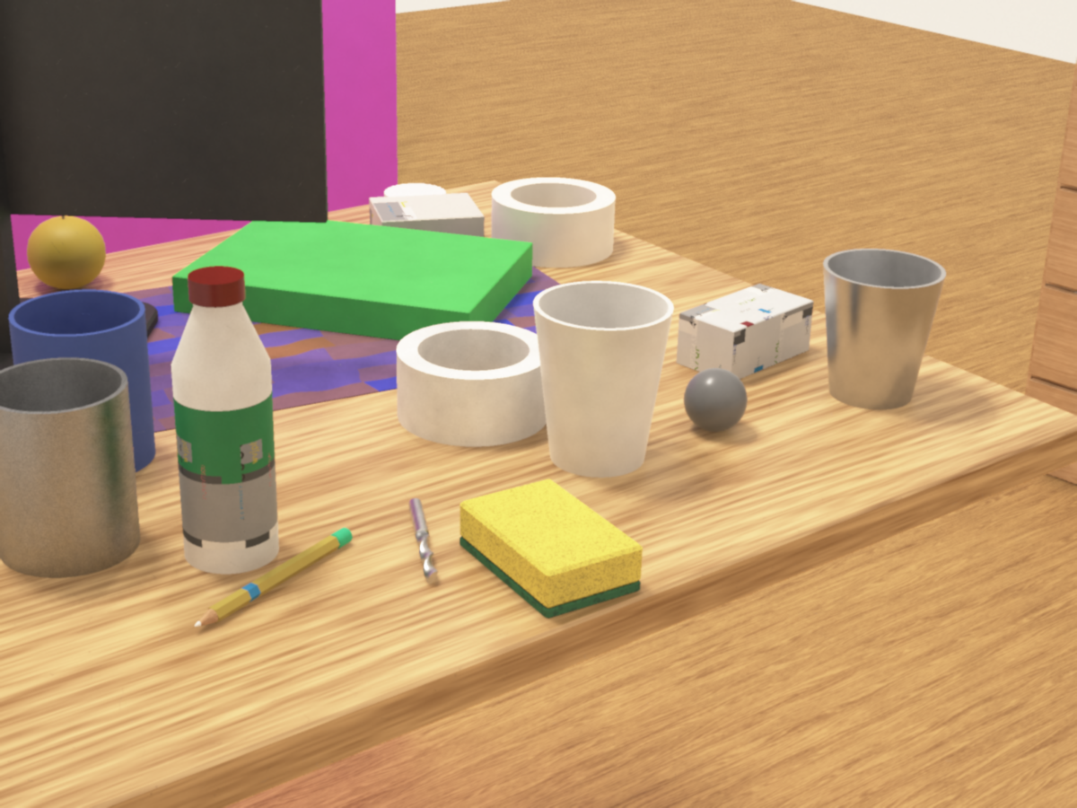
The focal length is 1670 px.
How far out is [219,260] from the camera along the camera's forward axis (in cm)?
132.7

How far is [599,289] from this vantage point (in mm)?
1082

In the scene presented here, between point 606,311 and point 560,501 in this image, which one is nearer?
point 560,501

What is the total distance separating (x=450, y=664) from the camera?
856 millimetres

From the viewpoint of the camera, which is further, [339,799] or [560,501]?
[339,799]

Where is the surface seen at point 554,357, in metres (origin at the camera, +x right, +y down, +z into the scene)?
(0.010, -0.029, 1.029)

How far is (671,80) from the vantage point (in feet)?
18.070

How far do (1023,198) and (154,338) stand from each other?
137.73 inches

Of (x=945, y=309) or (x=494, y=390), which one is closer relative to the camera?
(x=494, y=390)

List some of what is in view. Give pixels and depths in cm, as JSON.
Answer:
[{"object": "mug", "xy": [66, 468], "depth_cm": 90.2}, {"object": "sponge", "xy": [550, 548], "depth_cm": 91.2}]

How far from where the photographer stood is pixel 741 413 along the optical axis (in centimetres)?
111.1

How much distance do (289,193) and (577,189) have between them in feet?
1.241

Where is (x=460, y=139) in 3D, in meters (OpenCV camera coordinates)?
(-0.221, -0.754, 4.757)

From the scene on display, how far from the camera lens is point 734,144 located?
4.775 meters

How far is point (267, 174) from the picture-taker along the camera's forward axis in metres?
1.165

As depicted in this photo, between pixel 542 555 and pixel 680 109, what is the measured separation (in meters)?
4.382

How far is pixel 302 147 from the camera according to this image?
115.7 centimetres

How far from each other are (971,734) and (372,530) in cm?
137.0
